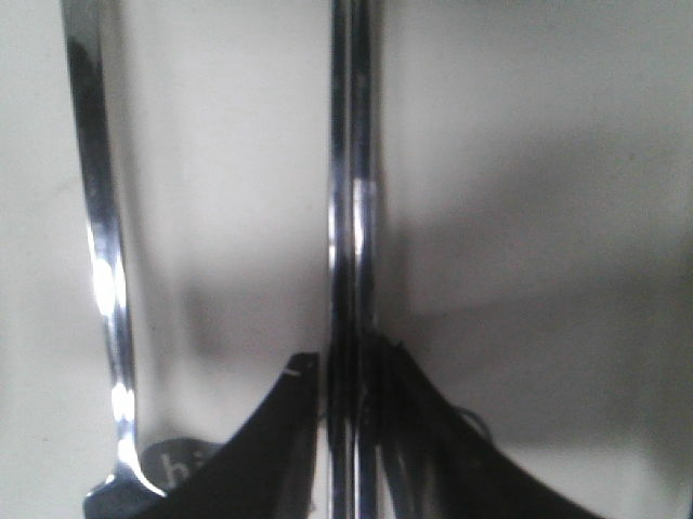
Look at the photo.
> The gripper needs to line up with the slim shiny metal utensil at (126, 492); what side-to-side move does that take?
Left 0.055 metres.
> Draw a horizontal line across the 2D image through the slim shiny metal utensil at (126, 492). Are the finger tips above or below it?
Above.
